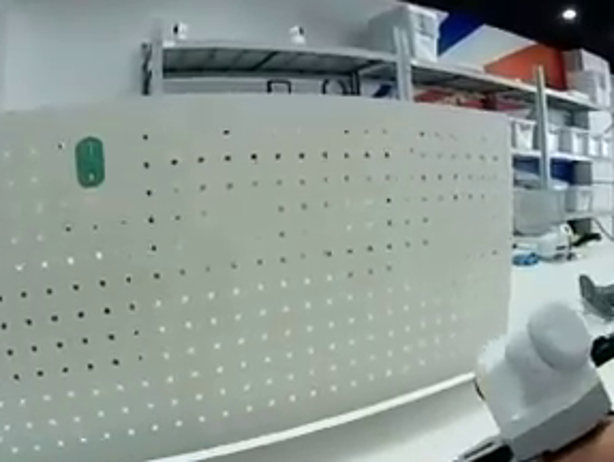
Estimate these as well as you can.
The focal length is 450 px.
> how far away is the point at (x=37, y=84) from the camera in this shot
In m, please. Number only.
2.32
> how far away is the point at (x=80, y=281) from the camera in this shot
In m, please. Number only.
0.37
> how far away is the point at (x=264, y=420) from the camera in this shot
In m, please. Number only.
0.46
